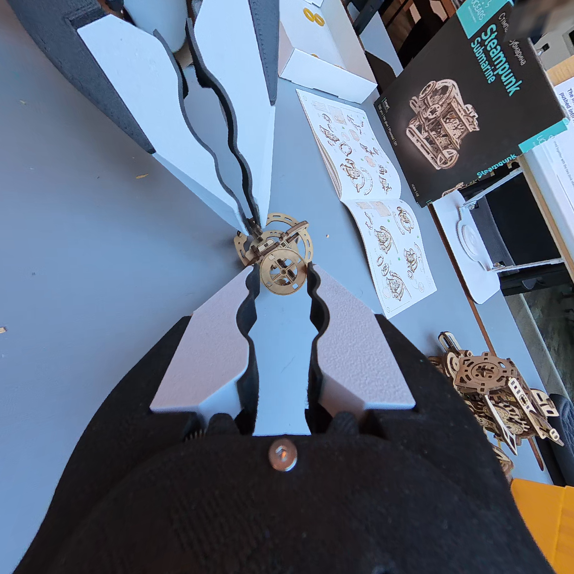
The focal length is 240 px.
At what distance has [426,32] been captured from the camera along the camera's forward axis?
4.662 feet

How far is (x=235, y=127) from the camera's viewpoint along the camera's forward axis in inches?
4.51

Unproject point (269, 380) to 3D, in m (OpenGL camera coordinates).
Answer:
(-0.013, -0.070, -0.182)

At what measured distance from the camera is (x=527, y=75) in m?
0.273

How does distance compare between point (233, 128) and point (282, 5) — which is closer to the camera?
point (233, 128)

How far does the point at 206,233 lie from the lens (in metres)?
0.186

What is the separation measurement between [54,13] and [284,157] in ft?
0.648

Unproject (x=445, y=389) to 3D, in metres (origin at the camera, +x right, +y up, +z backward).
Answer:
(0.044, -0.029, -0.067)

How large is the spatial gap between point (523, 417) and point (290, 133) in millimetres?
385

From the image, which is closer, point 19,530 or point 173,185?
point 19,530

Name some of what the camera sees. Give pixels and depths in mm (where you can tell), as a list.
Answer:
- white box (323, 59)
- larger built wooden model (494, 394): 242 mm
- black model box (475, 102): 312 mm
- open instruction booklet (369, 192): 319 mm
- round spoked wooden wheel (282, 271): 153 mm

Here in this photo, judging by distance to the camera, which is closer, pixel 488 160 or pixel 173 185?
pixel 173 185

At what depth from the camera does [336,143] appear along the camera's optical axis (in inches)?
12.19

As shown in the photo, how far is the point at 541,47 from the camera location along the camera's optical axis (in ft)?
8.557

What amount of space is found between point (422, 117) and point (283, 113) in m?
0.231

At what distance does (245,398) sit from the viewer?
7.3cm

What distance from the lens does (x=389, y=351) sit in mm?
79

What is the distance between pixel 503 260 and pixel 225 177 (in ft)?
4.417
